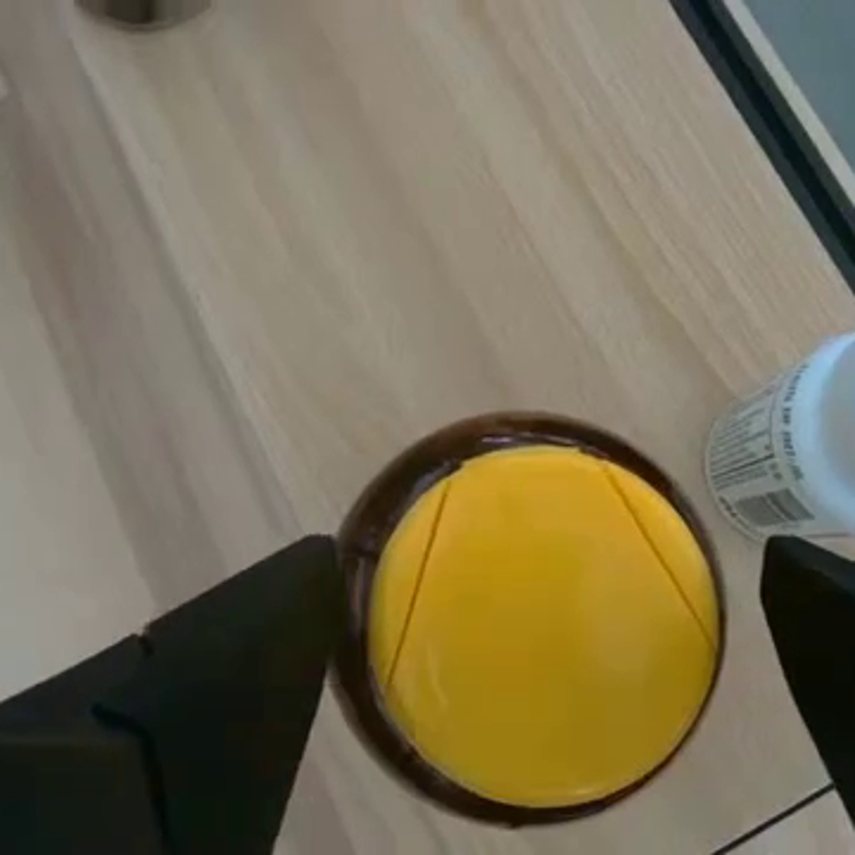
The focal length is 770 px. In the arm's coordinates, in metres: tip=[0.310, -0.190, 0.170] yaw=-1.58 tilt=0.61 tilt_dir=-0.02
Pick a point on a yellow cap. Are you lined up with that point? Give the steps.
Yellow cap: pixel (540, 611)
Spot straight below the gripper: (559, 563)
Error right in the picture ≈ -0.004 m
Error up in the picture ≈ -0.007 m
Picture right, in the arm's axes = (cos(yaw), sin(yaw)) = (cos(-1.58), sin(-1.58)) = (-0.009, -1.000)
Picture up, in the arm's axes = (-sin(yaw), cos(yaw)) = (1.000, -0.009)
Move = error right * picture right + error up * picture up = -0.004 * (-0.009, -1.000) + (-0.007) * (1.000, -0.009) = (-0.007, 0.004) m
New position = tip + move = (0.310, -0.190) + (-0.007, 0.004) = (0.303, -0.186) m
Distance to move = sqrt((-0.007)^2 + 0.004^2) = 0.008 m
Lined up (within 0.02 m)? 0.008 < 0.02, so yes
